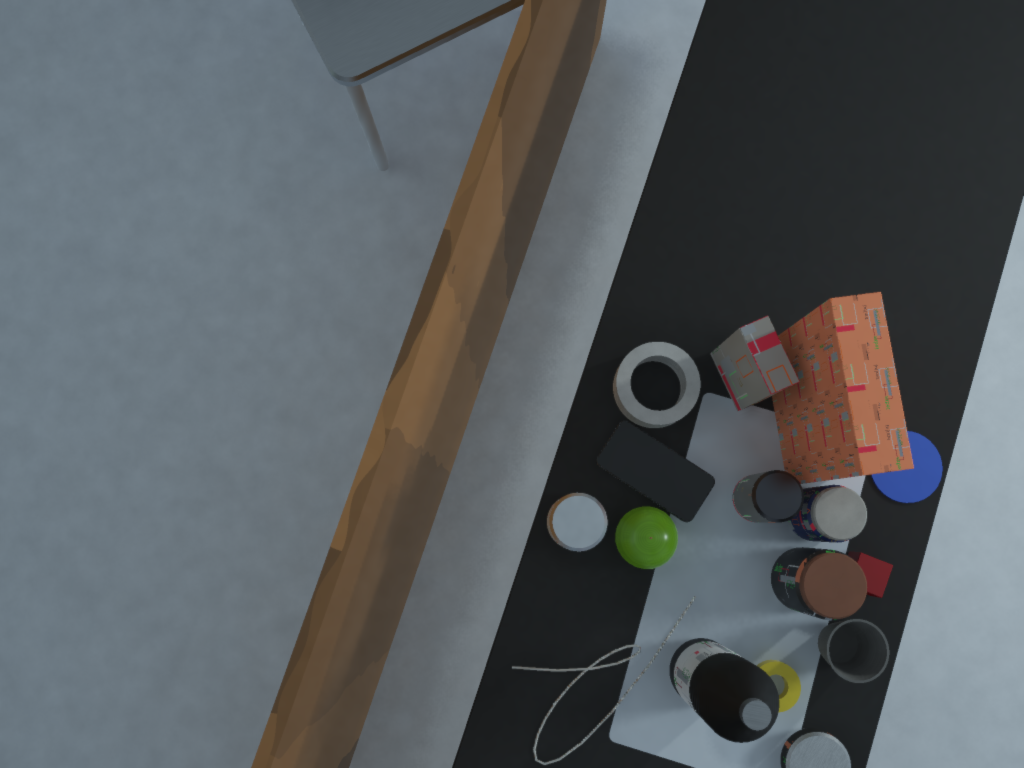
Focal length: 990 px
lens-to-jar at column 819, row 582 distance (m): 1.22
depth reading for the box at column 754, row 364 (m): 1.22
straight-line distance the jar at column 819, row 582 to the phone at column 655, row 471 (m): 0.27
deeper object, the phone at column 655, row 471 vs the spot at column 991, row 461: spot at column 991, row 461
